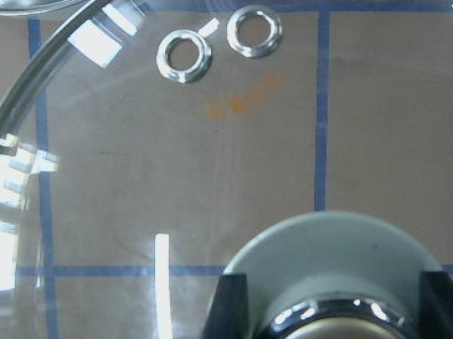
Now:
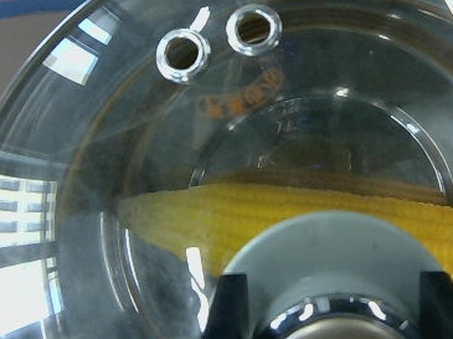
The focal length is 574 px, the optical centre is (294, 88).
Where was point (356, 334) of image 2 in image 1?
moved
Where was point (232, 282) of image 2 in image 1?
on the gripper
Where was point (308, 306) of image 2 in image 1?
moved
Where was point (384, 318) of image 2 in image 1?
moved
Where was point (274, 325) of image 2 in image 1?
moved
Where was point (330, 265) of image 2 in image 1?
moved
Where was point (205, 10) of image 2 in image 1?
out of view
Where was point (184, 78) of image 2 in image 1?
out of view
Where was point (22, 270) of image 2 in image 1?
out of view
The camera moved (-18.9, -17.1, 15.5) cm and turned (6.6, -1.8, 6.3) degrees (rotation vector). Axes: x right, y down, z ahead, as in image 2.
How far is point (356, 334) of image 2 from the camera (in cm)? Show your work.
Same point in image 1: it moved, so can't triangulate
Depth ≈ 12.9 cm
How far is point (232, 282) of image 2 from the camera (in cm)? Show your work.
Same point in image 1: it moves with the camera, so can't triangulate
Depth ≈ 14.9 cm
